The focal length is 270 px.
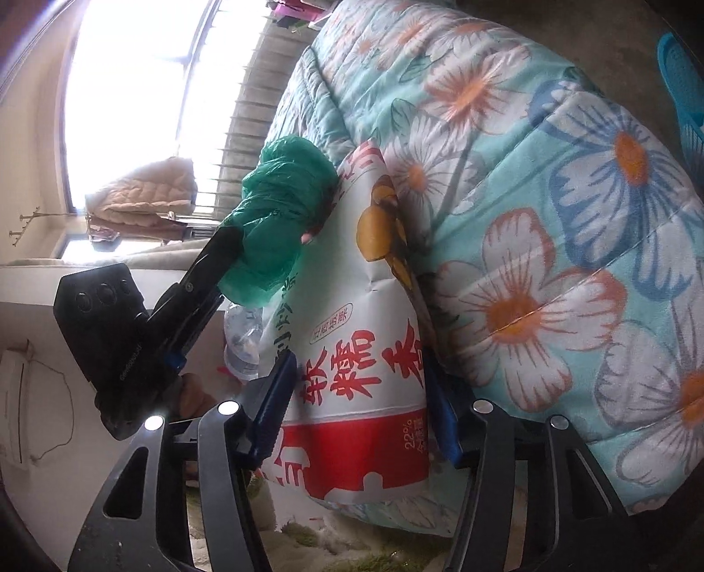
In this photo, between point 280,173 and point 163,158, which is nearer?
point 280,173

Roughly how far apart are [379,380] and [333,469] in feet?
0.13

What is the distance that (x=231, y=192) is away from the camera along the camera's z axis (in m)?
2.27

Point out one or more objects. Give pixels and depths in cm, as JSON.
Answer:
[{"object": "red-and-white food bag", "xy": [361, 352], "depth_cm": 9.5}]

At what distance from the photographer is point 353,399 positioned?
0.09 metres

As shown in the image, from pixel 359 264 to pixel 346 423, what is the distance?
0.06 metres

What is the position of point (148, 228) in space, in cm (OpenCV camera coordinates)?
(-155.5, -45.0, 151.0)

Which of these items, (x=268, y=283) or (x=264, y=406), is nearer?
(x=264, y=406)

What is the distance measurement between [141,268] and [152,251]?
13.3cm

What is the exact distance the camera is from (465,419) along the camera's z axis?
74 millimetres

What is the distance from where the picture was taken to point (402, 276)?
0.10 m

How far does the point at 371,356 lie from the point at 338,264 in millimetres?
46

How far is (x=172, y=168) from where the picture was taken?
154.3 centimetres

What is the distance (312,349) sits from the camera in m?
0.11

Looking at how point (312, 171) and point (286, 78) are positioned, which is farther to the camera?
point (286, 78)

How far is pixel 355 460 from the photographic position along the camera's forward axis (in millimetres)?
80

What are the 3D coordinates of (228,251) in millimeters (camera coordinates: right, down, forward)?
(-68, -20, 127)

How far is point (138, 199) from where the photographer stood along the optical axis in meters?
1.41
